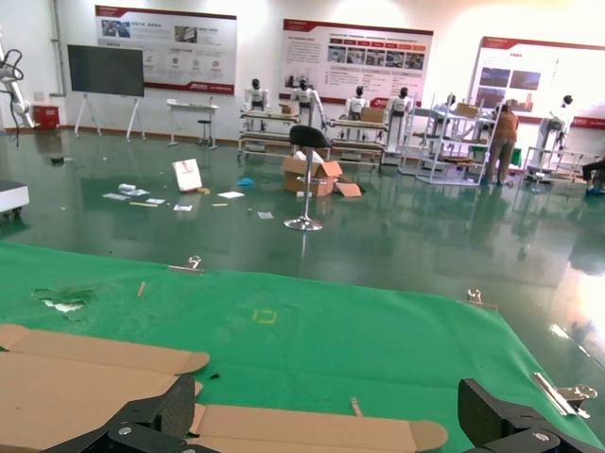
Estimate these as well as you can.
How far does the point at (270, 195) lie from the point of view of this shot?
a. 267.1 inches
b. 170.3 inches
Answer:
b. 170.3 inches
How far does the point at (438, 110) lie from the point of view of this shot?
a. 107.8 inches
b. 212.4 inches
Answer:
b. 212.4 inches
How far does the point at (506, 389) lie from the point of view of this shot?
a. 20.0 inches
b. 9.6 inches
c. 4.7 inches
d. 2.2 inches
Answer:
a. 20.0 inches
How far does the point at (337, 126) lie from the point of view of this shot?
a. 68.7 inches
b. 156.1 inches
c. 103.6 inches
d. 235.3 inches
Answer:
d. 235.3 inches
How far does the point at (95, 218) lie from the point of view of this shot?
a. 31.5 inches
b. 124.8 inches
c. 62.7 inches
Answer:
b. 124.8 inches
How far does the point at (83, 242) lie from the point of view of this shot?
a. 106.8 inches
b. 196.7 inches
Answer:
a. 106.8 inches
